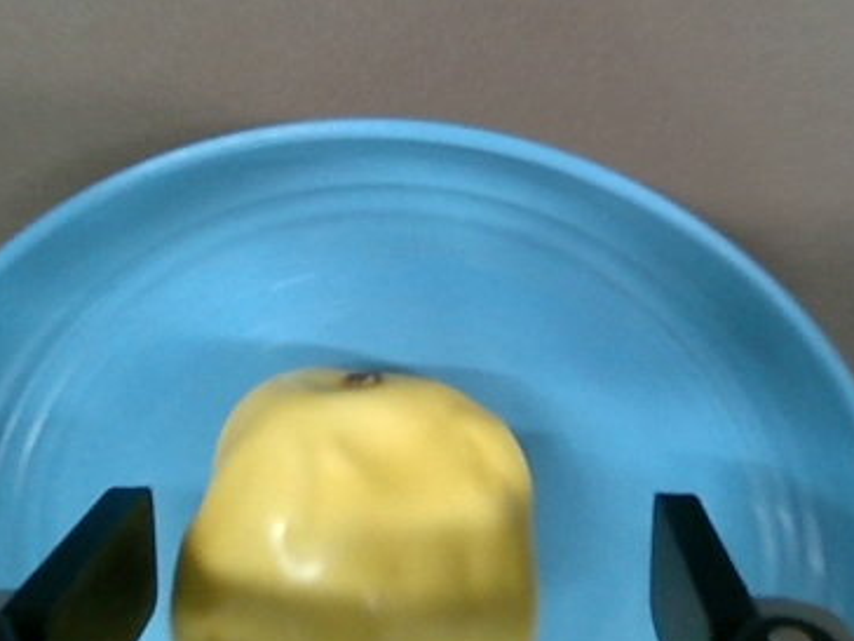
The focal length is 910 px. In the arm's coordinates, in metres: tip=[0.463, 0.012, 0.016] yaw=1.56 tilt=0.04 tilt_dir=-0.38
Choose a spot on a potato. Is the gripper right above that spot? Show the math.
Potato: at (360, 564)
Going straight down, the gripper lands at: (410, 519)
Error right in the image ≈ -0.006 m
Error up in the image ≈ 0.006 m (measured parallel to the ground, though from here the point appears below the landing spot)
Image right, in the arm's axes = (cos(yaw), sin(yaw)) = (cos(1.56), sin(1.56)) = (0.011, 1.000)
Image up, in the arm's axes = (-sin(yaw), cos(yaw)) = (-1.000, 0.011)
Move = error right × image right + error up × image up = -0.006 × (0.011, 1.000) + 0.006 × (-1.000, 0.011) = (-0.006, -0.006) m
Goal = tip + move = (0.463, 0.012) + (-0.006, -0.006) = (0.457, 0.006) m
Distance to move = √((-0.006)² + (-0.006)²) = 0.008 m
Lined up (within 0.02 m)? 0.008 < 0.02, so yes
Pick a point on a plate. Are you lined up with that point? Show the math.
Plate: at (418, 247)
Going straight down, the gripper lands at: (410, 519)
Error right in the image ≈ 0.002 m
Error up in the image ≈ 0.046 m
Image right, in the arm's axes = (cos(yaw), sin(yaw)) = (cos(1.56), sin(1.56)) = (0.011, 1.000)
Image up, in the arm's axes = (-sin(yaw), cos(yaw)) = (-1.000, 0.011)
Move = error right × image right + error up × image up = 0.002 × (0.011, 1.000) + 0.046 × (-1.000, 0.011) = (-0.046, 0.003) m
Goal = tip + move = (0.463, 0.012) + (-0.046, 0.003) = (0.417, 0.015) m
Distance to move = √((-0.046)² + 0.003²) = 0.046 m
Lined up (within 0.02 m)? 0.046 ≥ 0.02, so no
